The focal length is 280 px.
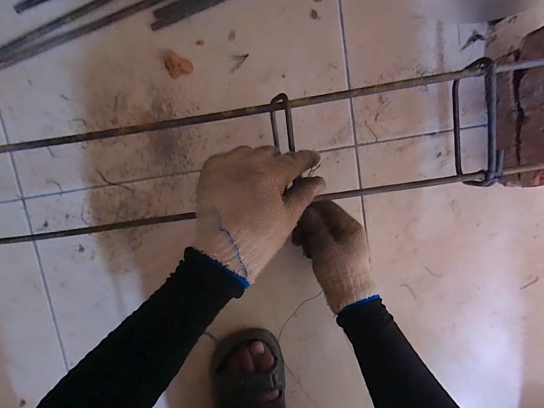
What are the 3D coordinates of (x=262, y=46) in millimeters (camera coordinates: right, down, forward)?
(-13, -221, 399)

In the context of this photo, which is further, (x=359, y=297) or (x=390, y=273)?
(x=390, y=273)

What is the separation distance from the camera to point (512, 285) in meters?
0.44

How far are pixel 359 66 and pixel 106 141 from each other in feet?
1.24

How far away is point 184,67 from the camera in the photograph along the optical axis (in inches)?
15.51

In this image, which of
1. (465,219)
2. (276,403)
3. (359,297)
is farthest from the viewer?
(465,219)

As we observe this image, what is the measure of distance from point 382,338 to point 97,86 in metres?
0.49

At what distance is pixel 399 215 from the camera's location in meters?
0.43

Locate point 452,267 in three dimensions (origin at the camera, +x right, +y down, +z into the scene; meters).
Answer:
(0.279, 0.100, 0.435)

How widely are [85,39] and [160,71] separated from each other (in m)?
0.09

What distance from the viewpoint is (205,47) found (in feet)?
1.31

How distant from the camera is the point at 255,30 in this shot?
0.40 metres

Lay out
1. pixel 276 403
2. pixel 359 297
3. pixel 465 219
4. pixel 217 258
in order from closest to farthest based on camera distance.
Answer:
pixel 217 258
pixel 359 297
pixel 276 403
pixel 465 219

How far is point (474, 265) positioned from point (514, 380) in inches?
8.25

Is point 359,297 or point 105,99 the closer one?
point 359,297

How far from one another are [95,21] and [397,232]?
508 millimetres

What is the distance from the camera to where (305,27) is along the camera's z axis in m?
0.40

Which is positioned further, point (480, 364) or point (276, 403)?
point (480, 364)

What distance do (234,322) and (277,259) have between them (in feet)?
0.40

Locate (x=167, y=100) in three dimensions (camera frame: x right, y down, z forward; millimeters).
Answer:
(-151, -149, 406)

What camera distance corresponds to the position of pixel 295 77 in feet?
1.33

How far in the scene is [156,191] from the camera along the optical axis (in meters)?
0.41

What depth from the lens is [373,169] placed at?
417 millimetres
